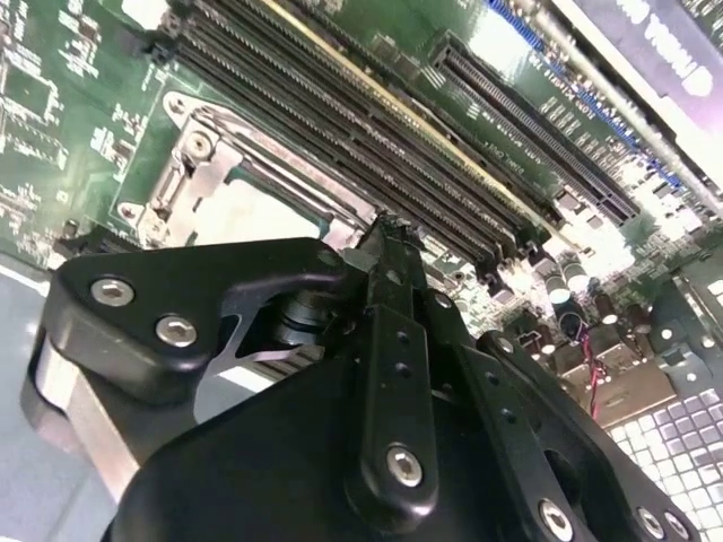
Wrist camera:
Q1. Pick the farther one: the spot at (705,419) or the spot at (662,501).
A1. spot at (705,419)

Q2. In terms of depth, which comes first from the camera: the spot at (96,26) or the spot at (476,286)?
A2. spot at (96,26)

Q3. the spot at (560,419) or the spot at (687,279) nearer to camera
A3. spot at (560,419)

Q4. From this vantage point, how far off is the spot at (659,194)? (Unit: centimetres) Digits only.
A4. 15.6

